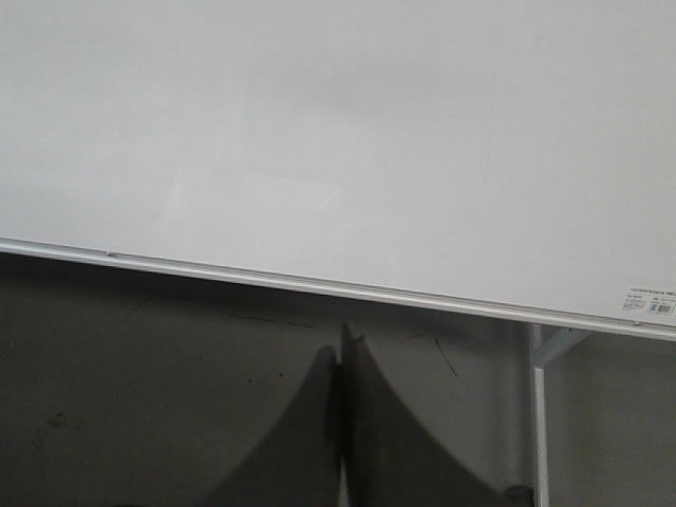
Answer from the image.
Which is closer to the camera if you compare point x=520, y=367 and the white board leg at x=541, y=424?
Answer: white board leg at x=541, y=424
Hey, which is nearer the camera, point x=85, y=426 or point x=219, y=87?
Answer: point x=219, y=87
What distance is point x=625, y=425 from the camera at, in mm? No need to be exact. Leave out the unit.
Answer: 1099
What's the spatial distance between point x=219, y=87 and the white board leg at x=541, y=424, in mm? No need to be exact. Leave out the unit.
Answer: 884
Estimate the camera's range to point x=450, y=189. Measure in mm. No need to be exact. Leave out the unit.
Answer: 442
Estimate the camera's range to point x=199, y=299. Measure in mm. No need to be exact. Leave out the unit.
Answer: 1242
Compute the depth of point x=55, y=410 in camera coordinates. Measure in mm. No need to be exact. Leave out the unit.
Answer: 1124
